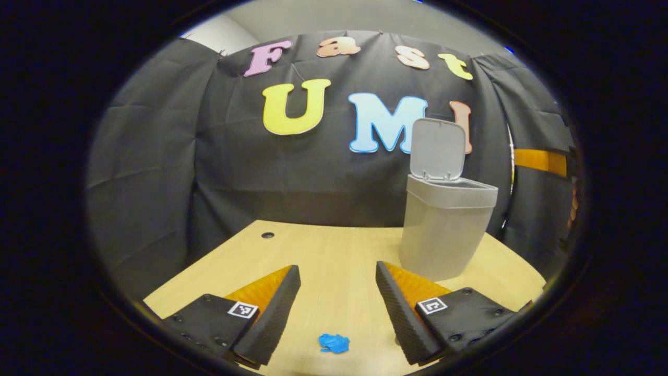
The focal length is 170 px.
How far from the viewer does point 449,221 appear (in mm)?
311

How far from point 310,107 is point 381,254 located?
30.66 inches

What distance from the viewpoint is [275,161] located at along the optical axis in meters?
0.776

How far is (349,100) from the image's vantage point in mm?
665

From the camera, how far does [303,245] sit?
24.70 inches

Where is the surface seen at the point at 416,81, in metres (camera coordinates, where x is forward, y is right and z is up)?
(0.590, 0.440, 0.658)

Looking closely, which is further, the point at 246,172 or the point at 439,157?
the point at 246,172

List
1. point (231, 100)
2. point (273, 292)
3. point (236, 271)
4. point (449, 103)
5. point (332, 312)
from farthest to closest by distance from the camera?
point (231, 100) > point (449, 103) > point (236, 271) > point (332, 312) > point (273, 292)

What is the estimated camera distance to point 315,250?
590mm

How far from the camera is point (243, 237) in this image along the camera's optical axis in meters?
0.643

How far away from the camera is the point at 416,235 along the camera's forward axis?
1.282 ft

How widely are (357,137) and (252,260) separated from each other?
70.8cm

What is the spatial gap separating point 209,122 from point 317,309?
3.996 ft

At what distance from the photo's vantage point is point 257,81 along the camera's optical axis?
0.682m

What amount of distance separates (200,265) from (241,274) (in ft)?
0.573

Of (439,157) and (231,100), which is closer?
(439,157)

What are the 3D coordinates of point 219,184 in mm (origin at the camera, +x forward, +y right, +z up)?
(857, -689, 63)

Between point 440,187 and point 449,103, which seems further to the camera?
point 449,103

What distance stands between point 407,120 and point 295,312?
2.945ft

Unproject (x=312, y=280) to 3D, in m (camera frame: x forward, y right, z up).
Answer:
(0.413, -0.054, -0.282)

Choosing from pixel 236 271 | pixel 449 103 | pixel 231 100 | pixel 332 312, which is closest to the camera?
pixel 332 312

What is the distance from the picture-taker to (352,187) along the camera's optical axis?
2.488 ft

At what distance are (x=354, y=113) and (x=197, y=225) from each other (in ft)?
4.063
